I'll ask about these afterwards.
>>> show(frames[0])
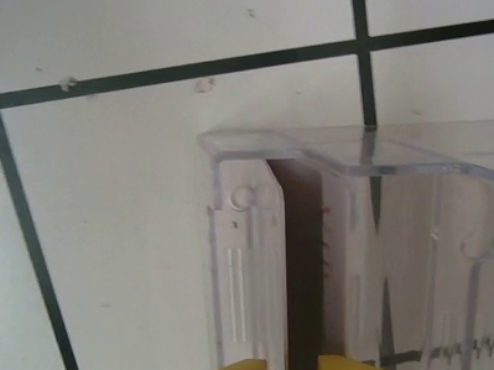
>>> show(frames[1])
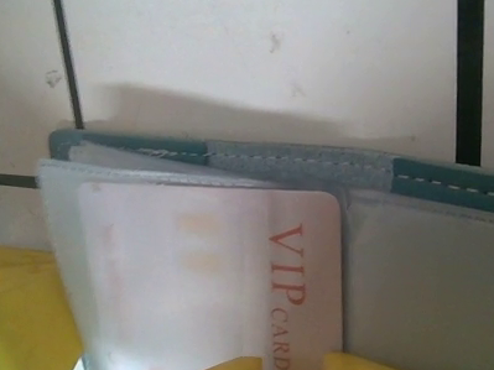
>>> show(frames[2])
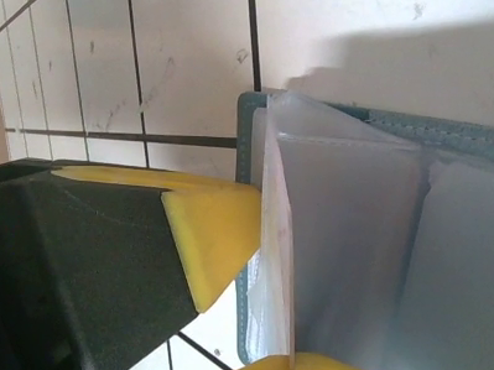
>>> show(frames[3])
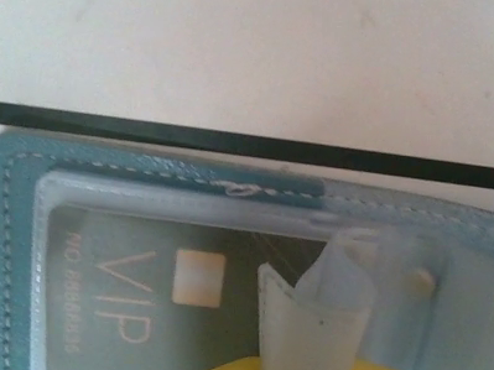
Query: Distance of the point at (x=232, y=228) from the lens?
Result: 0.086 m
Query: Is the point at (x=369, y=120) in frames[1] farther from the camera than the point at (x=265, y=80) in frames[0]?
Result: no
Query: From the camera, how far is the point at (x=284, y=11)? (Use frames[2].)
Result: 0.147 m
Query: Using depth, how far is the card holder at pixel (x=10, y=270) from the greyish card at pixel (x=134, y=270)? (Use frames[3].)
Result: 0.024 m
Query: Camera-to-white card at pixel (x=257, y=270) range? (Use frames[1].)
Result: 0.092 m
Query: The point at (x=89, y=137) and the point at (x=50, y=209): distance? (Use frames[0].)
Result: 0.024 m
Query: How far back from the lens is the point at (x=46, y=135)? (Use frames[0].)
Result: 0.135 m
